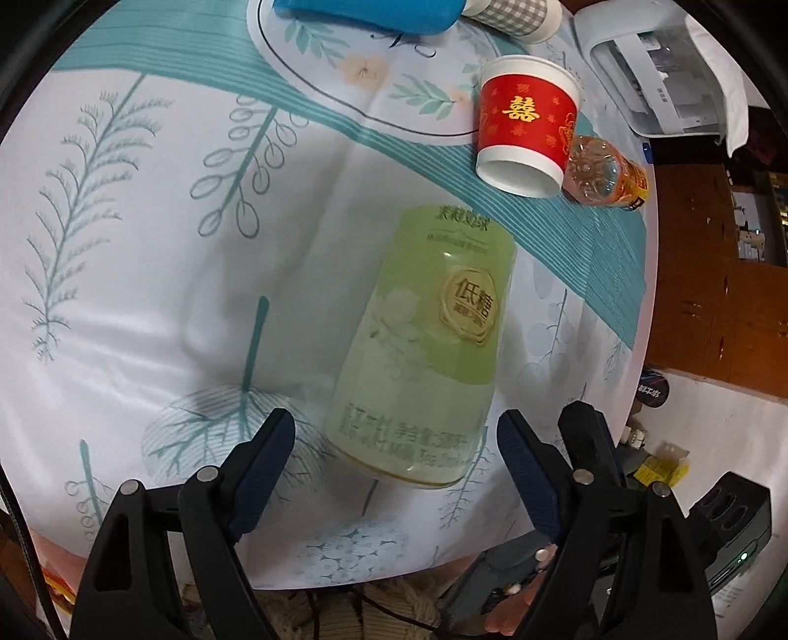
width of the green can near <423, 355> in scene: 5.4 centimetres
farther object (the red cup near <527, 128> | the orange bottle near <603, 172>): The orange bottle
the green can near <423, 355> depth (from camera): 10.0 centimetres
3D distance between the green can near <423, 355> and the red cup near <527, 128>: 13.1 centimetres
